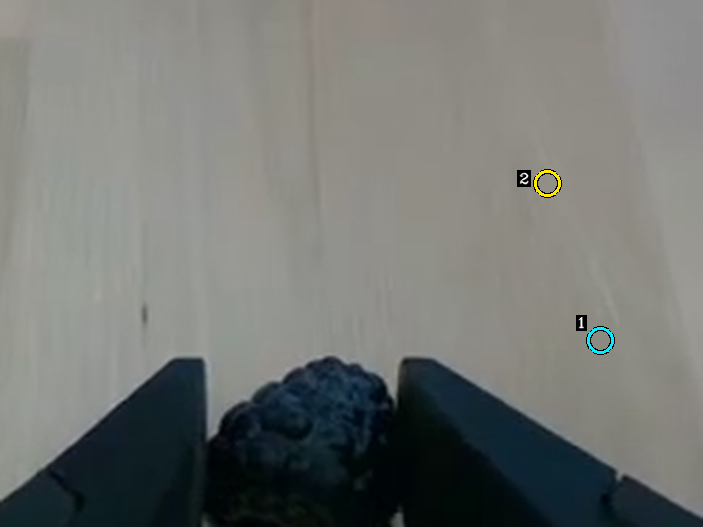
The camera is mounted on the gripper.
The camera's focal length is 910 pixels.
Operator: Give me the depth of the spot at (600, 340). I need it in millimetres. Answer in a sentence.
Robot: The camera is separated from the spot at (600, 340) by 123 millimeters.
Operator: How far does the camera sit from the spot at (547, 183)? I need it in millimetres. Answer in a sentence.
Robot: Along the camera's viewing axis, the spot at (547, 183) is 133 millimeters out.
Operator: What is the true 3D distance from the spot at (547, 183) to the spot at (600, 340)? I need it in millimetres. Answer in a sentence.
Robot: In the real scene, the spot at (547, 183) and the spot at (600, 340) are separated by 24 millimeters, point to point.
